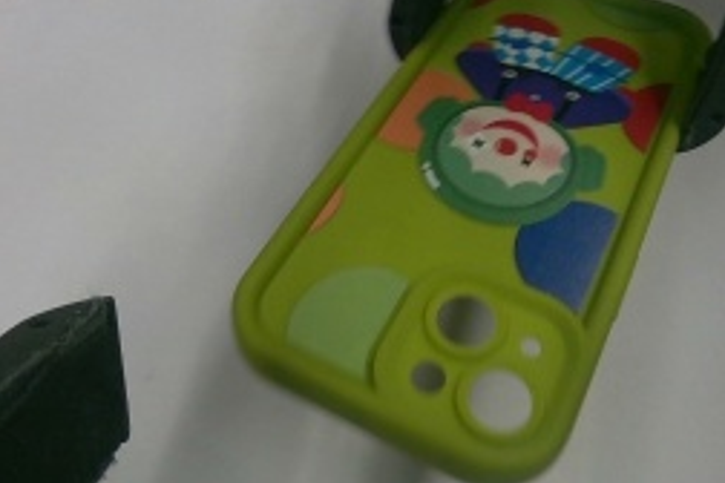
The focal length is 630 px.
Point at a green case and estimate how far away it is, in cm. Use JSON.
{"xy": [430, 294], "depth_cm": 13.3}
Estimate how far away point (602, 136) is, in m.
0.157
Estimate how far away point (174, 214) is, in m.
0.242
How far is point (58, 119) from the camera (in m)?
0.265
